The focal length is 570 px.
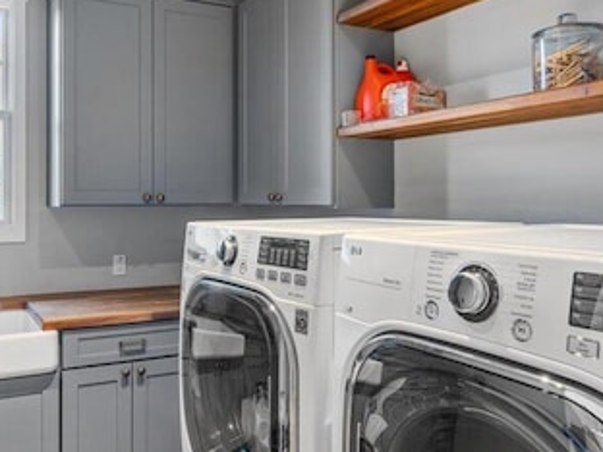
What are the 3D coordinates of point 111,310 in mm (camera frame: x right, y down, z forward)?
(-834, 368, 2398)

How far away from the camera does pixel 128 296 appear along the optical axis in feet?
9.16

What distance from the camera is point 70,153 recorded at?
256 cm

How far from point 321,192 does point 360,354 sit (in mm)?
1393

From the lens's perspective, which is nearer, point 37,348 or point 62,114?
point 37,348

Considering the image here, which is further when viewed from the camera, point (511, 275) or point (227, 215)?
point (227, 215)

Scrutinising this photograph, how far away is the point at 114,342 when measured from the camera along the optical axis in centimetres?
233

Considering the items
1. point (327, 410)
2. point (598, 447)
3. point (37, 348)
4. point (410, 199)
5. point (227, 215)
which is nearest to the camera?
point (598, 447)

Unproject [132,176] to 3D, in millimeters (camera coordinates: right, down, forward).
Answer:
(-847, -246, 2737)

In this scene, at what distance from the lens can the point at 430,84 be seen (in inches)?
92.3

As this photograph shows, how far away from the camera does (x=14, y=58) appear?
2.66 m

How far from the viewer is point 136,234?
3070 millimetres

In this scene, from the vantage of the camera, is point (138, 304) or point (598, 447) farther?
point (138, 304)

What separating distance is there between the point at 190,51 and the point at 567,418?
8.29 ft

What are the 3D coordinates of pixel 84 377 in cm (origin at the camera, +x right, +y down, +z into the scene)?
(-90, 63, 225)

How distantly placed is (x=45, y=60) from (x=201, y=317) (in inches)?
72.6

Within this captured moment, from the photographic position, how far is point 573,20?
1.79 metres

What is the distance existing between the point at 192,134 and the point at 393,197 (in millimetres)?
1078

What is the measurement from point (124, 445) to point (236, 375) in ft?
3.64

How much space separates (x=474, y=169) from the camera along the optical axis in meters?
2.24

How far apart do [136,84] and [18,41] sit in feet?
2.15

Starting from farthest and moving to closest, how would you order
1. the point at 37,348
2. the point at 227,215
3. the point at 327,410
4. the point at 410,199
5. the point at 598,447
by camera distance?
the point at 227,215
the point at 410,199
the point at 37,348
the point at 327,410
the point at 598,447

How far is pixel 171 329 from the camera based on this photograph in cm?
249
